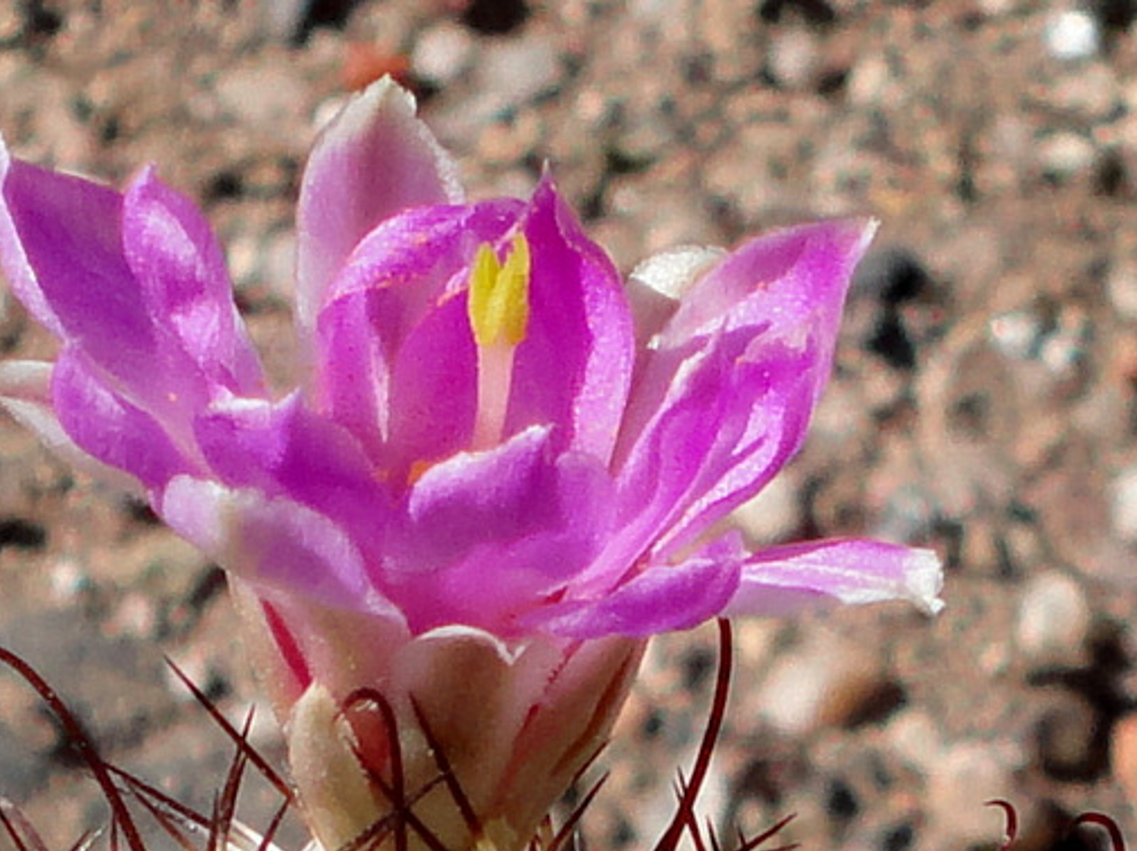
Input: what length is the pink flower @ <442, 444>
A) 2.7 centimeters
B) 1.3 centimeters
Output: A)
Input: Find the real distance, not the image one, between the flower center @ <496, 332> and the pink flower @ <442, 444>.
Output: 0.5 centimeters
